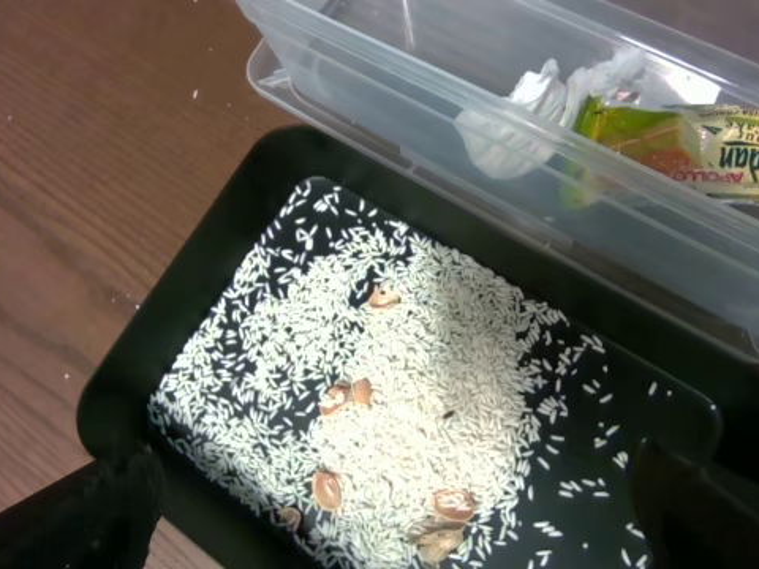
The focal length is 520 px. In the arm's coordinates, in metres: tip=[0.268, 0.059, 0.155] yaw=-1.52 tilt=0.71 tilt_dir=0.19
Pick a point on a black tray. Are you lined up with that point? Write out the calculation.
Black tray: at (294, 155)
Going straight down, the gripper lands at: (425, 435)
Gap right in the picture ≈ -0.068 m
Gap up in the picture ≈ 0.143 m
Picture right, in the arm's axes = (cos(yaw), sin(yaw)) = (cos(-1.52), sin(-1.52)) = (0.051, -0.999)
Picture up, in the arm's axes = (-sin(yaw), cos(yaw)) = (0.999, 0.051)
Move = gap right × picture right + gap up × picture up = -0.068 × (0.051, -0.999) + 0.143 × (0.999, 0.051) = (0.139, 0.075) m
Goal = tip + move = (0.268, 0.059) + (0.139, 0.075) = (0.407, 0.134) m
Distance to move = √(0.139² + 0.075²) = 0.158 m
Lined up (within 0.02 m)? 0.158 ≥ 0.02, so no
